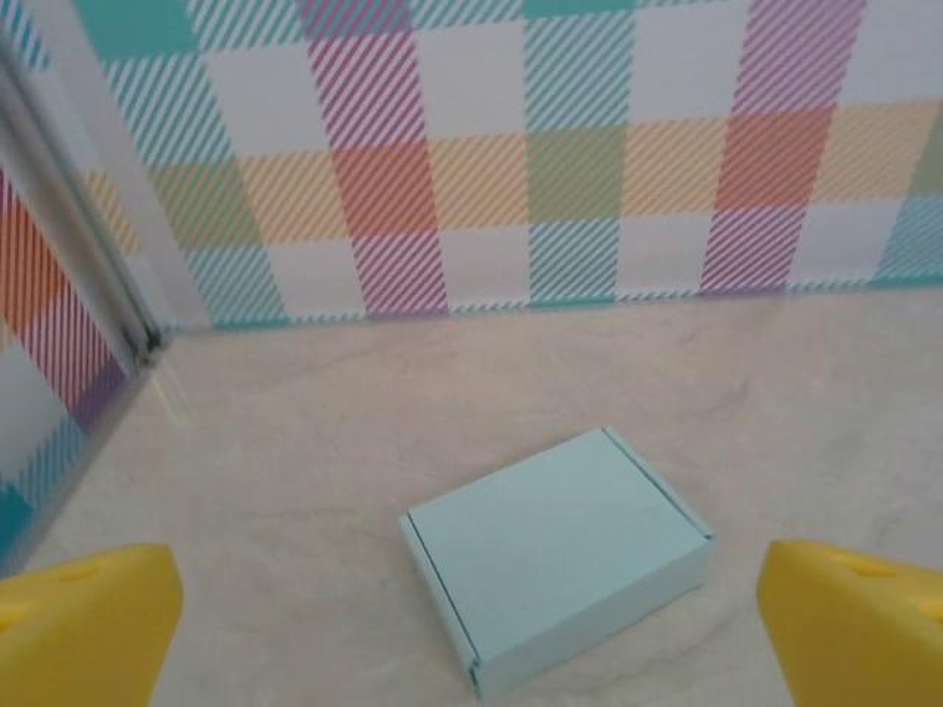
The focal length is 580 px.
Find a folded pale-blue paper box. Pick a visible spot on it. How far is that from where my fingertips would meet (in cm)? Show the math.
Where the fingertips would meet: at (468, 574), depth ≈ 9.3 cm
Folded pale-blue paper box: at (553, 548), depth ≈ 32.4 cm
Forward = object depth − fingertip depth = 32.4 − 9.3 = 23.1 cm
Right of the fingertips ≈ 5.0 cm
Down from the fingertips ≈ 7.3 cm
Straight-line distance = √(forward² + right² + down²) = √(23.1² + 5.0² + 7.3²) = 24.7 cm
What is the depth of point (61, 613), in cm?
6.9
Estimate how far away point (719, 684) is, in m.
0.30
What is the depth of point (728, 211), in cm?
54.5
